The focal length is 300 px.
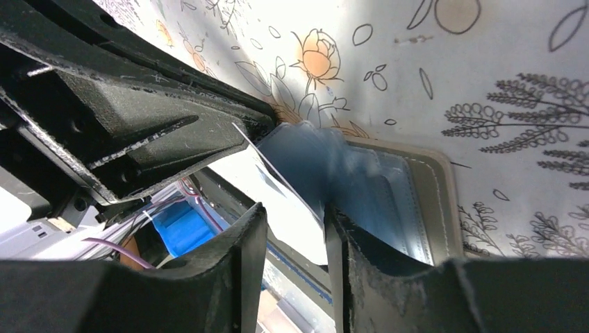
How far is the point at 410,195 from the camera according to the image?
0.344 feet

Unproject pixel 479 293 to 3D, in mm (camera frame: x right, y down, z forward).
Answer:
(19, 13, 31)

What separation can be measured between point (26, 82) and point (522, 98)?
5.84 inches

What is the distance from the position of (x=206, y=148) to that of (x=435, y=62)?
0.102 meters

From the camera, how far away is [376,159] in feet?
0.352

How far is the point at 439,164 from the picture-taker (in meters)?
0.089

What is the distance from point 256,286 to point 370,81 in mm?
85

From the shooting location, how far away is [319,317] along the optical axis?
15.99 inches

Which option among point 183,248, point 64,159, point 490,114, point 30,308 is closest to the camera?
point 30,308

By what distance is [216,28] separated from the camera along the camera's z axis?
0.452 ft

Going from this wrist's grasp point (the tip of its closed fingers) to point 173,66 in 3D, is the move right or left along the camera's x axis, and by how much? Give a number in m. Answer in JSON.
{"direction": "left", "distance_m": 0.053}

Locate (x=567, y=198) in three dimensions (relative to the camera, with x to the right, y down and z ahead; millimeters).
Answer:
(61, 6, 67)

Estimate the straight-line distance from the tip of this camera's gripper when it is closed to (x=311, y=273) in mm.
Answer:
161

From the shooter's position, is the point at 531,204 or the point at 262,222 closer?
the point at 531,204

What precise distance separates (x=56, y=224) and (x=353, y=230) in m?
0.121

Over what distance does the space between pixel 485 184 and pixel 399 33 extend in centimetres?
4.6

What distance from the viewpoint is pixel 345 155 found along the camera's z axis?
11.8 centimetres

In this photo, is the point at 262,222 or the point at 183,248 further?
the point at 183,248

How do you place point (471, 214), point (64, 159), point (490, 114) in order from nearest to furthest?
point (490, 114), point (471, 214), point (64, 159)

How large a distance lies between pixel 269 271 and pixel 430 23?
46.8cm

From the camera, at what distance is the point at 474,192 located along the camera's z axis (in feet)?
0.281

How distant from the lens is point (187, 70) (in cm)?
13.3

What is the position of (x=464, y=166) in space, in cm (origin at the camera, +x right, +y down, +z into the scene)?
(4.6, -0.1, 8.3)

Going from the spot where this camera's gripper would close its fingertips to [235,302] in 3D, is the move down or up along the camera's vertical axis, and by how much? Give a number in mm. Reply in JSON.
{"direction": "down", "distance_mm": 18}

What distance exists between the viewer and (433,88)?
2.96 inches

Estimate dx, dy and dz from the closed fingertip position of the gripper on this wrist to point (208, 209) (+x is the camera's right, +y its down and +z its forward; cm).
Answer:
(-16.7, 5.7, 42.0)

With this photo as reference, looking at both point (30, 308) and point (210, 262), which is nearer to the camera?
point (30, 308)
